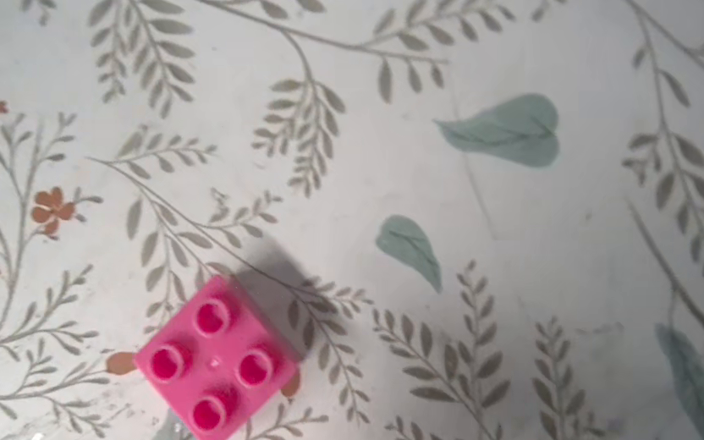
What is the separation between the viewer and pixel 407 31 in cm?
17.0

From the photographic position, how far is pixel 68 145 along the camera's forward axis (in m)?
0.166

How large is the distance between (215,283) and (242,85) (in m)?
0.057

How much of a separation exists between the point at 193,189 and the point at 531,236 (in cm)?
9.6

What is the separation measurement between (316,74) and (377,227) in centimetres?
4.4

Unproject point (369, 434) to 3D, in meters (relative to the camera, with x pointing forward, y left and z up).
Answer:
(0.157, -0.004, -0.057)

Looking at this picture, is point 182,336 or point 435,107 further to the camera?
point 435,107

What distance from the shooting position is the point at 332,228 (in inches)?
6.44

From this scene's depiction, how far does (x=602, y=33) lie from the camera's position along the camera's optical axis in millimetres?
170

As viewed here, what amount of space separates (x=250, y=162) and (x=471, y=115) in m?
0.062

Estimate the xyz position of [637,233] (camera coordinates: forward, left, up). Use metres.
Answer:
(0.164, -0.075, -0.005)

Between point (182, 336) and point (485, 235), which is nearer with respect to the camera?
point (182, 336)

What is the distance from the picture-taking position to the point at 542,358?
160mm

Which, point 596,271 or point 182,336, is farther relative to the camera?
point 596,271

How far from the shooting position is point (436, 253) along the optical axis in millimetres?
163

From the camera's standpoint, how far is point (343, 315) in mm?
161

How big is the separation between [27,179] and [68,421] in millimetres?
69

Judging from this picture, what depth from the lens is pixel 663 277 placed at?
162 millimetres

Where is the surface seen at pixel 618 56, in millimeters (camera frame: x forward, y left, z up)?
(169, -69, 38)

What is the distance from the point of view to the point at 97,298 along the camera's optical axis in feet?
0.527

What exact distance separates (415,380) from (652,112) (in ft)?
0.298
